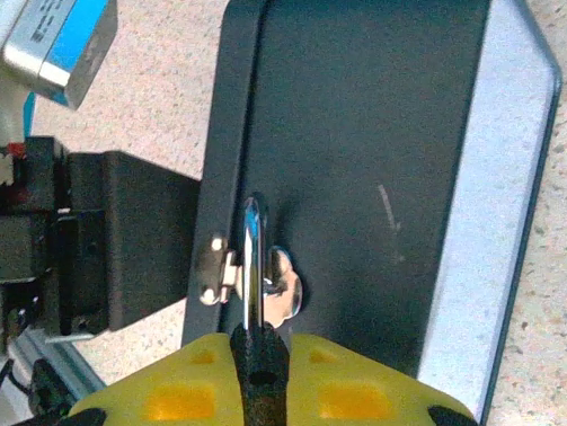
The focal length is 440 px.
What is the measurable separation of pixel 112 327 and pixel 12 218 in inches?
1.84

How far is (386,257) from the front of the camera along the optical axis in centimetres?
10.3

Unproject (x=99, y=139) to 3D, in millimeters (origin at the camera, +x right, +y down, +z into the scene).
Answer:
(-181, -73, 421)

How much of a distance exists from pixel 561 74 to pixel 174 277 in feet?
0.572

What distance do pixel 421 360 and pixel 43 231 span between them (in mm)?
111

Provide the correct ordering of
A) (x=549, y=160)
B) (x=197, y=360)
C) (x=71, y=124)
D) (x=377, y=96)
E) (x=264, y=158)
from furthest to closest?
(x=71, y=124) → (x=549, y=160) → (x=264, y=158) → (x=377, y=96) → (x=197, y=360)

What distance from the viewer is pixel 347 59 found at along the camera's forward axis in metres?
0.107

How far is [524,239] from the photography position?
19.3 cm

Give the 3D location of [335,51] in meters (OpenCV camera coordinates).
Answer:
(0.013, -0.040, 0.109)

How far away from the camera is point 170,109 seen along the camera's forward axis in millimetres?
351

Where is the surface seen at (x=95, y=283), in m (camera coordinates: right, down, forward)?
(-0.063, 0.023, 0.144)

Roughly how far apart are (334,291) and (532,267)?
0.128 m

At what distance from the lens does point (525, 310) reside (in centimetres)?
19.9

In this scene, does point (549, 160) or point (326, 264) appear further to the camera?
point (549, 160)

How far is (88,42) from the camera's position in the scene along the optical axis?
5.81 inches

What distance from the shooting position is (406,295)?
0.101 m

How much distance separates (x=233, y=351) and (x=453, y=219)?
55mm

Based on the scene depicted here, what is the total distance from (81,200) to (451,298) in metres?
0.113

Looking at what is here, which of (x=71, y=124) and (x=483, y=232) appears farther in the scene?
(x=71, y=124)

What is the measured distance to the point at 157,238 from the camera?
14.4 centimetres

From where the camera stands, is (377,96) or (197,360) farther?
(377,96)

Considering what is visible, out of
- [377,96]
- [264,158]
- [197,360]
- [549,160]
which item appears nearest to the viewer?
[197,360]

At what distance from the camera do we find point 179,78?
34.3 cm
